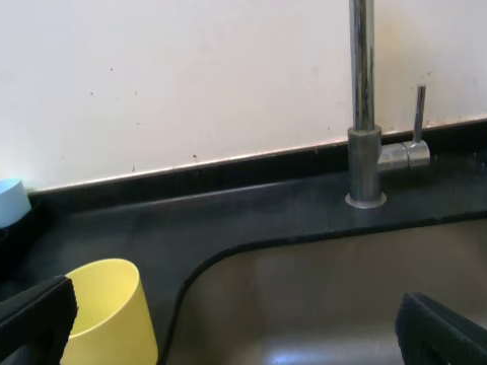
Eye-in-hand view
[request] Suppose someone exchanges the positions of the yellow cup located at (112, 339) and the chrome tap; where would the chrome tap sit relative to the yellow cup in the photo, left or right?
[reply] left
[request] If objects were handed over in order from the top of the image to the bottom, which of the chrome tap or the yellow cup would be handed over last?
[reply] the yellow cup
[request] Stitching this image onto the left end of a panorama, would the chrome tap sit nearer the stitch line than the far edge?
[reply] yes
[request] If a plan requires the yellow cup to be right of the gripper in the camera view, is that requirement met?
[reply] no
[request] If a waterline drawn on the image rose steadily from its bottom edge, which of the yellow cup or the chrome tap would it reach first?
[reply] the yellow cup
